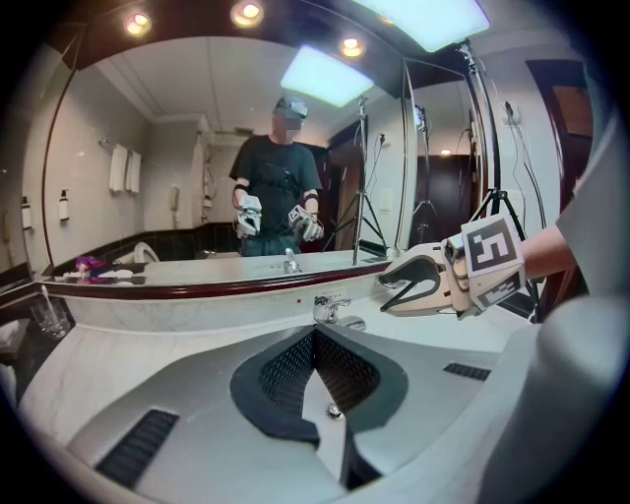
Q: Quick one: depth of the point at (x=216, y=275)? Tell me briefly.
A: Around 58.7 cm.
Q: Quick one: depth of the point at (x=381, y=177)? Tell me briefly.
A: Around 95.0 cm.
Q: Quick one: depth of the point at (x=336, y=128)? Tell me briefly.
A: Around 152.1 cm.
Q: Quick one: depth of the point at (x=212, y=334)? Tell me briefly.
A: Around 29.3 cm.
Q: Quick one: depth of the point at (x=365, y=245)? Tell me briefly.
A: Around 113.4 cm.
